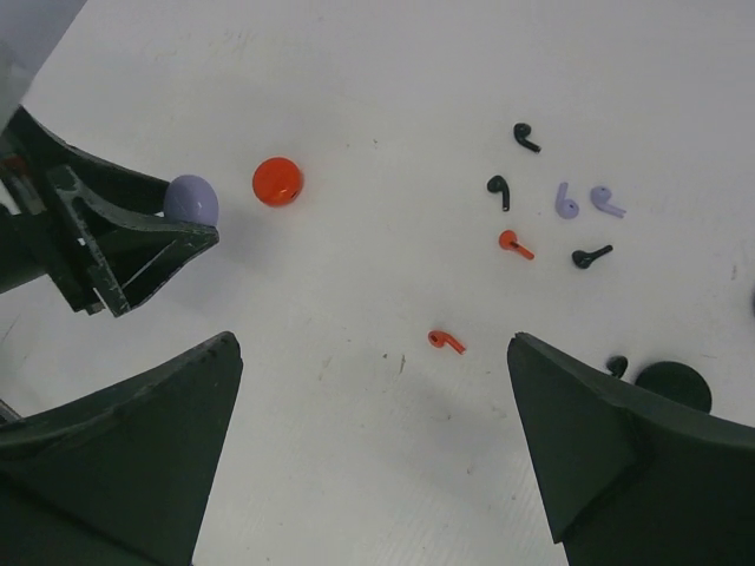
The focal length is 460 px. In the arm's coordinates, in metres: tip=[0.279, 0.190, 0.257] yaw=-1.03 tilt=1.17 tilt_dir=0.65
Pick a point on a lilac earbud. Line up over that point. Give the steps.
Lilac earbud: at (568, 209)
Going straight down, the gripper lands at: (447, 387)
Gap right in the image ≈ 0.106 m
Gap up in the image ≈ 0.143 m
Image right, in the arm's axes = (cos(yaw), sin(yaw)) = (cos(-1.03), sin(-1.03)) = (0.515, -0.857)
Image up, in the arm's axes = (-sin(yaw), cos(yaw)) = (0.857, 0.515)
Move = gap right × image right + gap up × image up = 0.106 × (0.515, -0.857) + 0.143 × (0.857, 0.515) = (0.177, -0.017) m
Goal = tip + move = (0.279, 0.190) + (0.177, -0.017) = (0.456, 0.173) m
Length of the move = √(0.177² + (-0.017)²) = 0.178 m
Lined up before moving (within 0.02 m)? 0.178 ≥ 0.02, so no
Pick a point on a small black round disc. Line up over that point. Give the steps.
Small black round disc: at (673, 380)
Going straight down, the gripper lands at: (447, 387)
Gap right in the image ≈ 0.161 m
Gap up in the image ≈ 0.001 m
Image right, in the arm's axes = (cos(yaw), sin(yaw)) = (cos(-1.03), sin(-1.03)) = (0.515, -0.857)
Image up, in the arm's axes = (-sin(yaw), cos(yaw)) = (0.857, 0.515)
Move = gap right × image right + gap up × image up = 0.161 × (0.515, -0.857) + 0.001 × (0.857, 0.515) = (0.084, -0.137) m
Goal = tip + move = (0.279, 0.190) + (0.084, -0.137) = (0.363, 0.053) m
Length of the move = √(0.084² + (-0.137)²) = 0.161 m
Lined up before moving (within 0.02 m)? 0.161 ≥ 0.02, so no
